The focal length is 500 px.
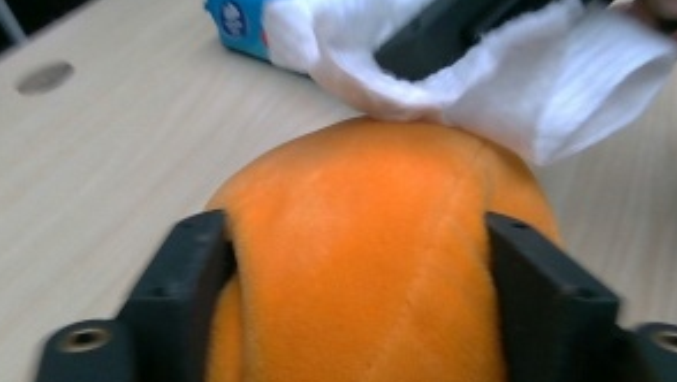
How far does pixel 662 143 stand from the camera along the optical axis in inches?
10.45

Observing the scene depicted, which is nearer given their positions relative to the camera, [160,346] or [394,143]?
[160,346]

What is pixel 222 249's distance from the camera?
88 millimetres

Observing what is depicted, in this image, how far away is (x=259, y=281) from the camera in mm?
80

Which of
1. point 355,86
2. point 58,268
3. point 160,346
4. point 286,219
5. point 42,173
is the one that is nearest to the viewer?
point 160,346

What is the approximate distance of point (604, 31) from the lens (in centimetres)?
12.7

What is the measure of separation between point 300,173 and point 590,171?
20.7 cm

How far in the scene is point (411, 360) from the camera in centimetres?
7.5

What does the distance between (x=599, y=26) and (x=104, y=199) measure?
262 mm

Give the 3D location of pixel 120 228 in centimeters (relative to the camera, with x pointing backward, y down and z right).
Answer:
(-26.9, 2.1, -12.1)

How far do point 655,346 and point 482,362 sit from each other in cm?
2.4

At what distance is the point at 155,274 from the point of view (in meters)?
0.072

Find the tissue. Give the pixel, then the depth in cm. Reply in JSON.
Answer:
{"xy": [533, 65], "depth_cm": 12.0}

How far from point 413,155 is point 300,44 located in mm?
41

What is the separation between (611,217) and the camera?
235mm

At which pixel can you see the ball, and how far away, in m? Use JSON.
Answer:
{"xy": [369, 284], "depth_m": 0.080}

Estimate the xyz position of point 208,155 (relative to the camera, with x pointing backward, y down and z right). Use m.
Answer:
(-0.305, -0.022, -0.081)

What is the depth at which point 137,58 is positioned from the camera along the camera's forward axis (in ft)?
1.351

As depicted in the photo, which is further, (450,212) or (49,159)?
(49,159)
